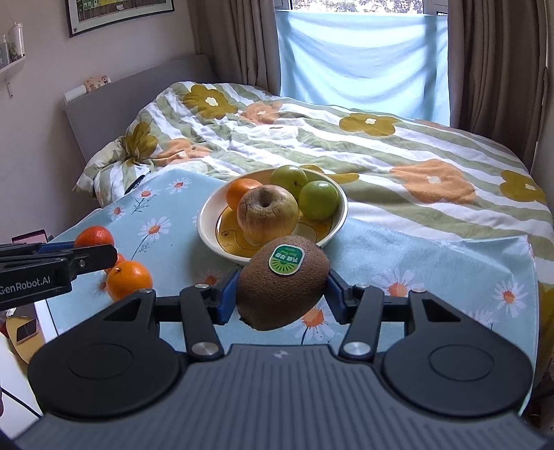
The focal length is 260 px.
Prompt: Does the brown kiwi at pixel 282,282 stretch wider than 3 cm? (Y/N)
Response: Y

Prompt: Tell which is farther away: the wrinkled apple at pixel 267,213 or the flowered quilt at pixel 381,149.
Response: The flowered quilt

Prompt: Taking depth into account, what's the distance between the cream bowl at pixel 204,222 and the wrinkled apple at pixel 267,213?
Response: 10.2 cm

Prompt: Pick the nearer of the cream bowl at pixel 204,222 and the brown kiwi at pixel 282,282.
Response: The brown kiwi

